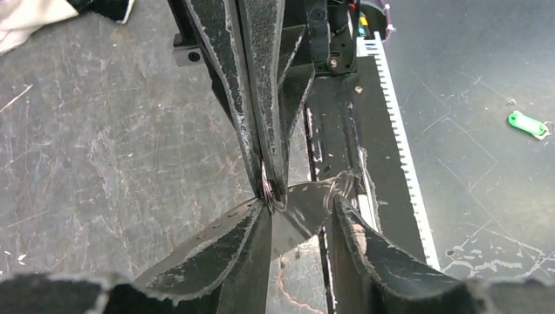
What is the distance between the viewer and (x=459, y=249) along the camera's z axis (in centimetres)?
42.3

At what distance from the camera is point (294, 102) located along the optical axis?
0.17m

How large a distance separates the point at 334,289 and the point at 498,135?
0.31 m

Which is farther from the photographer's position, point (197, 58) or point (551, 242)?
point (551, 242)

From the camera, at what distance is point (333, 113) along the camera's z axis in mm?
511

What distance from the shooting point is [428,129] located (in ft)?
1.63

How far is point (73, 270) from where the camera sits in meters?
0.42

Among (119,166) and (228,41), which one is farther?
(119,166)

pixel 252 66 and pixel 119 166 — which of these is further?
pixel 119 166

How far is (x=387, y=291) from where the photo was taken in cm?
6.1

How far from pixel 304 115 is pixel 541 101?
34.5 centimetres

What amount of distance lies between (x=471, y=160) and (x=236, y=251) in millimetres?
464

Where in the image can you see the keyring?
(314,201)

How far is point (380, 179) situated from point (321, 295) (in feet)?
0.52

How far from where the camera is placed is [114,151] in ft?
1.61

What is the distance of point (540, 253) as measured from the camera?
41.9 cm

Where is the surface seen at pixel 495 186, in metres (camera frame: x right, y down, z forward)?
(0.277, 0.037, 0.458)

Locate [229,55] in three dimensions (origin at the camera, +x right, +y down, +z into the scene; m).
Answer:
(-0.017, -0.035, 0.133)
